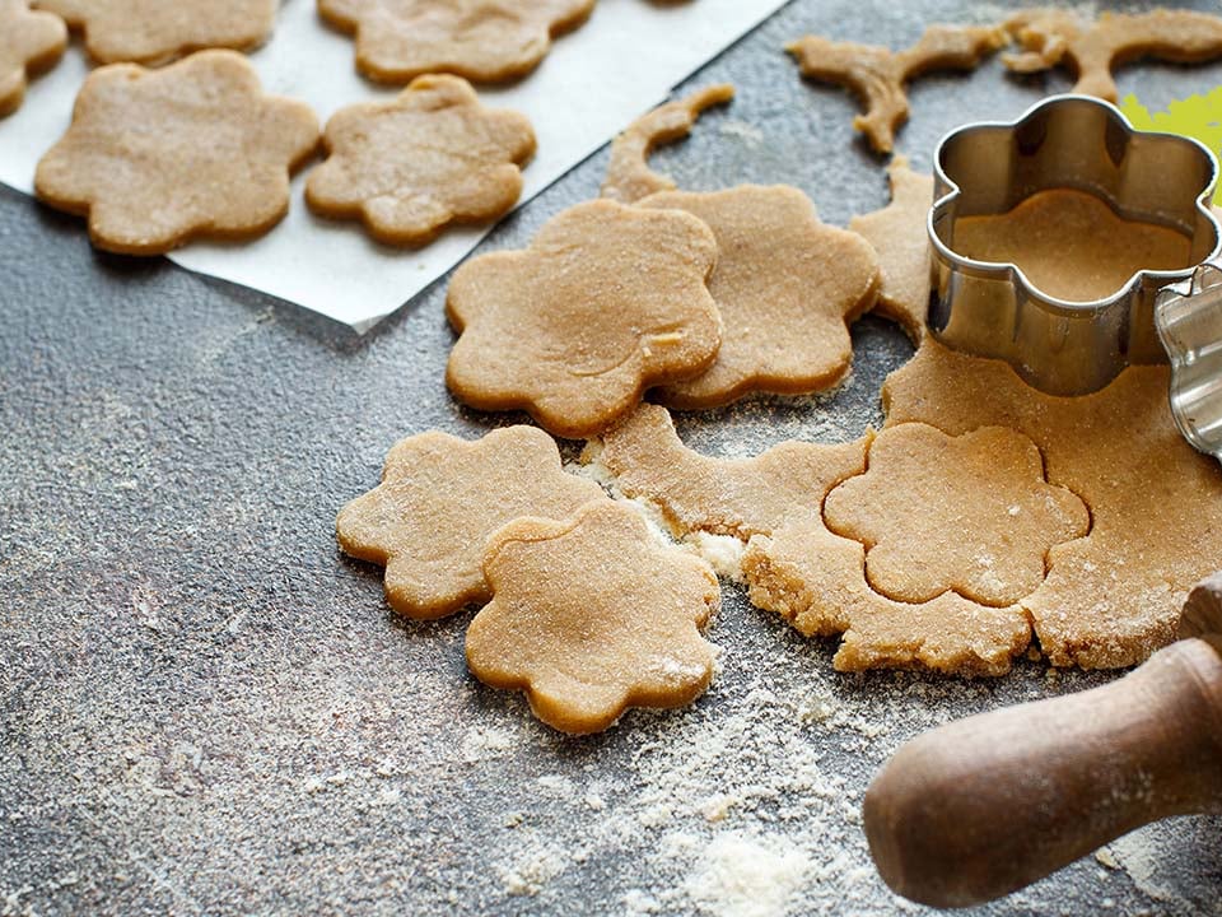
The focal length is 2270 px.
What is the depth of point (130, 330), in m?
0.595
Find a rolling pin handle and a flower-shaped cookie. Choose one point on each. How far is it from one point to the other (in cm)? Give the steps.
Rolling pin handle: pixel (1059, 777), depth ~ 43.7 cm
Flower-shaped cookie: pixel (177, 156), depth ~ 63.2 cm
Difference in the image plane ~ 25.4 cm
Depth difference = 63.2 - 43.7 = 19.5 cm
Total distance = sqrt(difference in the image plane**2 + depth difference**2) = sqrt(25.4**2 + 19.5**2) = 32.0 cm
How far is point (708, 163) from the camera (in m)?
0.636
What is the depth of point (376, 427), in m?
0.566
